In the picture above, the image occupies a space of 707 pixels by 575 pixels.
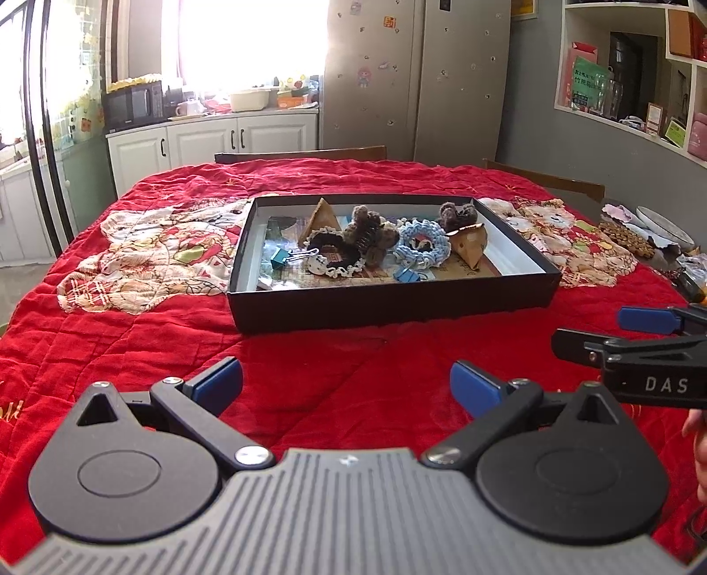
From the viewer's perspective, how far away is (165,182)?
573mm

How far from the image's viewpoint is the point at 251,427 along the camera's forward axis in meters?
0.187

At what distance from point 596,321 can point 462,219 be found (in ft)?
0.669

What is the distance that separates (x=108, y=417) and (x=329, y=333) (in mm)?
199

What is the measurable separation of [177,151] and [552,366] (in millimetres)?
2023

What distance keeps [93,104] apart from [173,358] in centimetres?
224.8

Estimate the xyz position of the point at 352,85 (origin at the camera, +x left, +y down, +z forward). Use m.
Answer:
(-0.012, -0.868, 1.281)

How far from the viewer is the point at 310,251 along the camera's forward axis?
0.326 meters

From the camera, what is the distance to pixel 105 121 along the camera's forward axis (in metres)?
1.464

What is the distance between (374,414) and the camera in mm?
202

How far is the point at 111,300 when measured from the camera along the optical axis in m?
0.275

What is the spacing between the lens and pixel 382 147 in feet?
2.651

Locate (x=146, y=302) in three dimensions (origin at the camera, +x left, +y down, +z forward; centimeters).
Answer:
(20.3, 2.1, 28.3)

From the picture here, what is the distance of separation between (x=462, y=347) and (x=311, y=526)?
23.6cm

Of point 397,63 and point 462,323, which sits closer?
point 462,323

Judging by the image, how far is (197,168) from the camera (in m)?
0.628

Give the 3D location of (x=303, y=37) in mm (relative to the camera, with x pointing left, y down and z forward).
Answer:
(306, -1605, 1725)

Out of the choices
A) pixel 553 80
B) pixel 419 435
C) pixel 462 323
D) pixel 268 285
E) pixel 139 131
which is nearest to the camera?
pixel 419 435

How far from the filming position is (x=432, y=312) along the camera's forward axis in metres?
0.275

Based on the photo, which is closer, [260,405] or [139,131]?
[260,405]

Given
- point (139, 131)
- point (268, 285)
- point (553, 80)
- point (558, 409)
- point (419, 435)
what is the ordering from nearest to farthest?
point (558, 409), point (419, 435), point (268, 285), point (553, 80), point (139, 131)

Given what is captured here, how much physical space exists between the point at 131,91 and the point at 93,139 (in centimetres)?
43.2

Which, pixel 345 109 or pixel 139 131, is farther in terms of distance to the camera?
pixel 139 131
